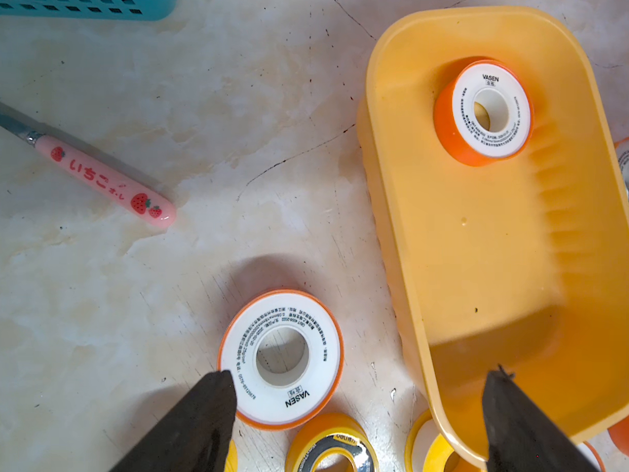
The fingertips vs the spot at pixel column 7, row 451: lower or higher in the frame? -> higher
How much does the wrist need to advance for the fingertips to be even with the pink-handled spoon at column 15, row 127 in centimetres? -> 12.3
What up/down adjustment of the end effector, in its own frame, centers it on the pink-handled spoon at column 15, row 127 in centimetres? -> up: 3.7
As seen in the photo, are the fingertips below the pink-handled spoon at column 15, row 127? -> yes
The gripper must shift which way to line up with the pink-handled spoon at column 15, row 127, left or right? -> left
